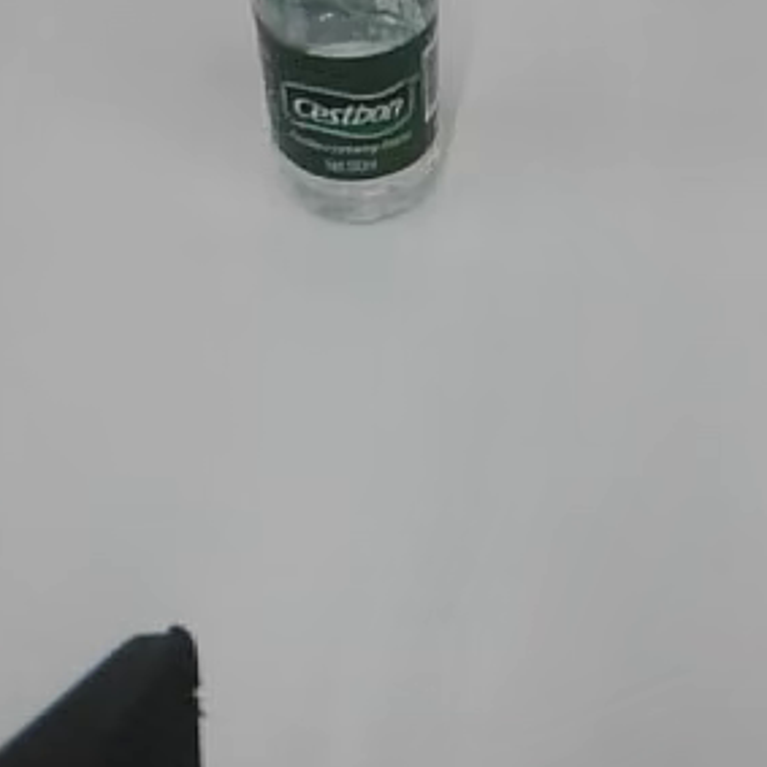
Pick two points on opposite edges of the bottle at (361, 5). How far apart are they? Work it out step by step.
Real span ≈ 5.1 cm
Endpoints: (256, 11), (435, 2)
Span in pixels = √((435 − 256)² + (11 − 2)²) = 179 px
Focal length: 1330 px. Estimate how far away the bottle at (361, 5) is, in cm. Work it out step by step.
Distance = focal length × real span / span in pixels = 1330 × 5.1 / 179 = 37.9 cm
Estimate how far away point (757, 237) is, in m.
0.444
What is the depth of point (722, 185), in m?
0.457
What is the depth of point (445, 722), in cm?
34.3
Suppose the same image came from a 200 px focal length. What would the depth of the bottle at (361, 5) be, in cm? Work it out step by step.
Distance = focal length × real span / span in pixels = 200 × 5.1 / 179 = 5.7 cm
